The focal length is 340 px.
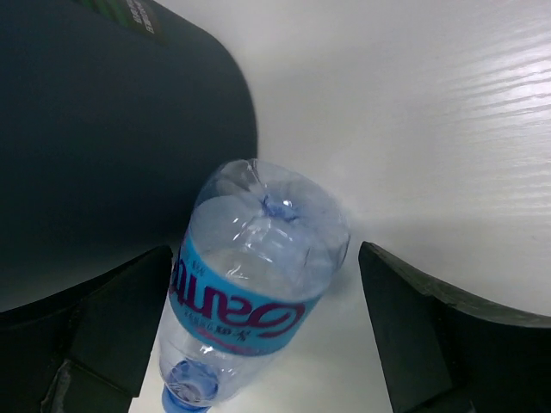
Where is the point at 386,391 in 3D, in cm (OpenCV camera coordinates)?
(5.2, 8.7, 16.0)

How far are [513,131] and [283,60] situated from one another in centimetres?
11.2

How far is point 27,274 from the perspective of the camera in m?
0.109

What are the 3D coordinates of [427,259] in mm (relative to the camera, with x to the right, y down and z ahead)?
(65, 22, 147)

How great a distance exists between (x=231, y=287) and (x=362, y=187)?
8.2 cm

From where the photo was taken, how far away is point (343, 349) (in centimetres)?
17.1

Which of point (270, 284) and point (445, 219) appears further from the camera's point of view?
point (445, 219)

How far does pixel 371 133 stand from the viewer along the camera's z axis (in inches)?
6.15

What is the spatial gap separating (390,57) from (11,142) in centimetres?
14.3

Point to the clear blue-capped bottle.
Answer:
(258, 275)

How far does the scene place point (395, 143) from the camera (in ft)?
0.494

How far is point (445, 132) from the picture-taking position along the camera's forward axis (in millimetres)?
139

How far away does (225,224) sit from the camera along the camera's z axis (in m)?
0.118

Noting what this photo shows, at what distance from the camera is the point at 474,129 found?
0.133 m

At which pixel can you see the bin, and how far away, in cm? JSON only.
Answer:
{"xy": [102, 128], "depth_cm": 10.9}

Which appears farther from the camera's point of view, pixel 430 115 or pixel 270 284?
pixel 430 115

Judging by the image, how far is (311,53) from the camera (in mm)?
170

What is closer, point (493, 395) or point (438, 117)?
point (493, 395)

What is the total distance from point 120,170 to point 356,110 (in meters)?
0.106
